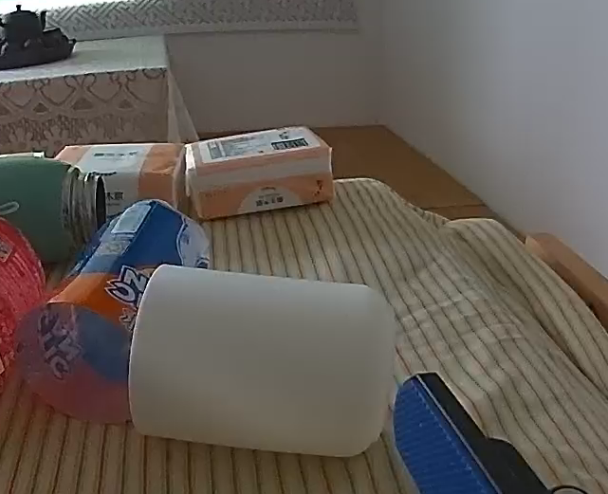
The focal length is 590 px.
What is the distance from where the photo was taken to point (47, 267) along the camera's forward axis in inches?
14.37

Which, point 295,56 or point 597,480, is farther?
point 295,56

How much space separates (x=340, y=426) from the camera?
0.708 ft

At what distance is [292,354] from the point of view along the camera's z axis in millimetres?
213

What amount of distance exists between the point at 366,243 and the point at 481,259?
106mm

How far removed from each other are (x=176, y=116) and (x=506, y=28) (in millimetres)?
719

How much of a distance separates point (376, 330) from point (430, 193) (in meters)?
1.197

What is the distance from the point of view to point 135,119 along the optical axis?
1.057 m

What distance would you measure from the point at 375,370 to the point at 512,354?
122 millimetres

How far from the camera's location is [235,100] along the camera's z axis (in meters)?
1.779

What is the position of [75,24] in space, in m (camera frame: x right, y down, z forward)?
(-0.659, -0.666, 1.555)

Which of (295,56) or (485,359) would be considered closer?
(485,359)

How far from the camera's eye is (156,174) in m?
0.435

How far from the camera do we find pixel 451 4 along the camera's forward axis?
1338 mm

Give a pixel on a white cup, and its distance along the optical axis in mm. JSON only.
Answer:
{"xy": [264, 362], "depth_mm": 212}

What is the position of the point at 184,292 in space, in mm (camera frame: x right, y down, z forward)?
(-46, 18, 223)

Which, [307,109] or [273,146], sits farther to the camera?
[307,109]

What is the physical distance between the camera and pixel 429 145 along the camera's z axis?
158.8cm
